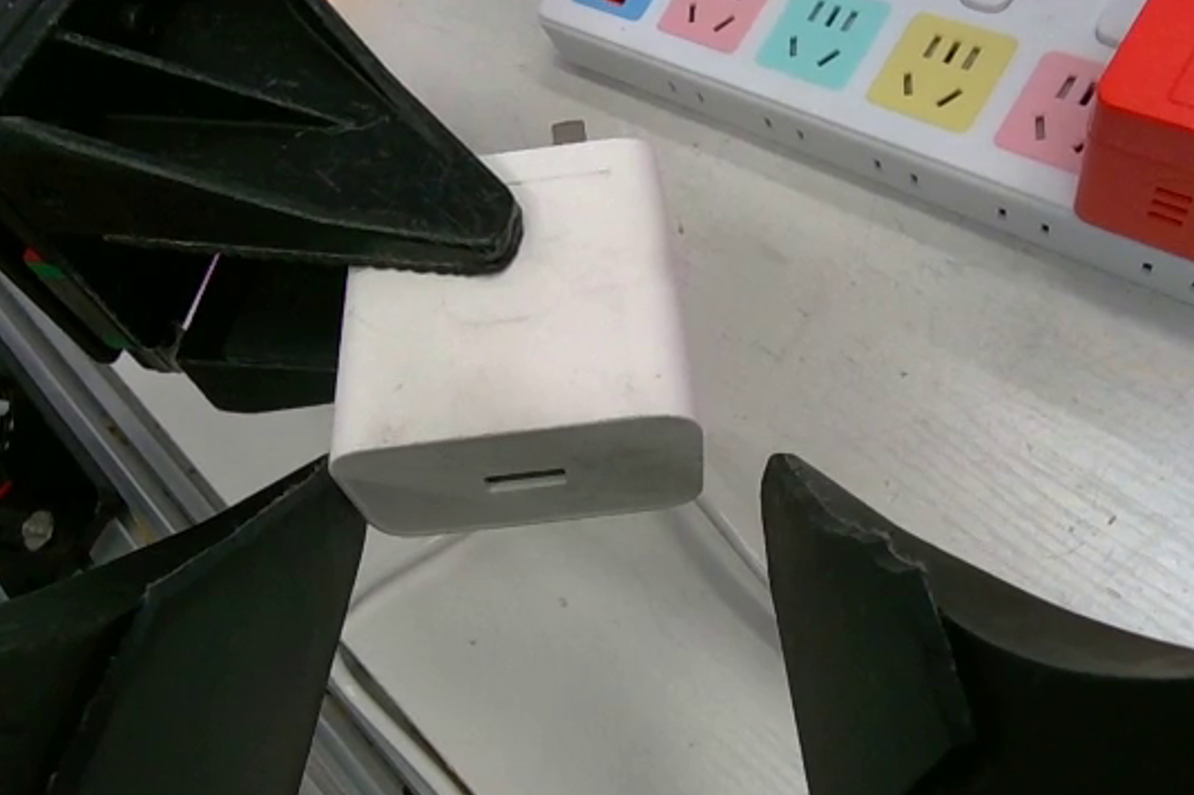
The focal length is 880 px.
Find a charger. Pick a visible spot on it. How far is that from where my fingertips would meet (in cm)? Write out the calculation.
Where the fingertips would meet: pixel (561, 475), depth ≈ 14.9 cm
Charger: pixel (521, 396), depth ≈ 12.4 cm
Ahead = object depth - fingertip depth = 12.4 - 14.9 = -2.5 cm
Right of the fingertips ≈ -0.5 cm
Down from the fingertips ≈ -1.4 cm
Straight-line distance = sqrt(ahead^2 + right^2 + down^2) = sqrt((-2.5)^2 + (-0.5)^2 + (-1.4)^2) = 2.9 cm
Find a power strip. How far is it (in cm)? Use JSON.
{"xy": [927, 61], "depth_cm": 27.0}
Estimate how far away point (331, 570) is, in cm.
13.4
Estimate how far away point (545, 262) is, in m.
0.135
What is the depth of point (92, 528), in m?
0.402
